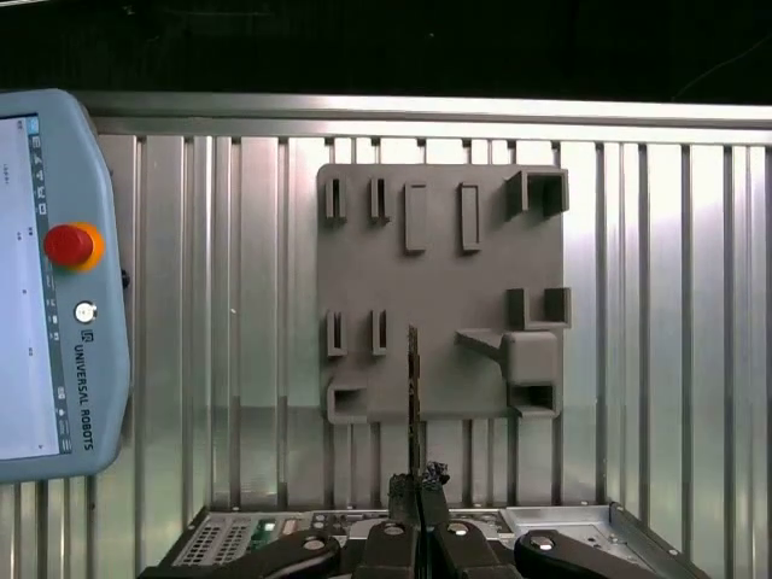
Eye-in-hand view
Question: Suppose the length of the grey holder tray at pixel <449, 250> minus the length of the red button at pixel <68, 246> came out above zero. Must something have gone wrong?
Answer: no

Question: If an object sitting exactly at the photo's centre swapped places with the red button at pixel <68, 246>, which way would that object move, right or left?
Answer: left

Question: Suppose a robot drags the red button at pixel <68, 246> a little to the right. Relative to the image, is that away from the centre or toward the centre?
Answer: toward the centre

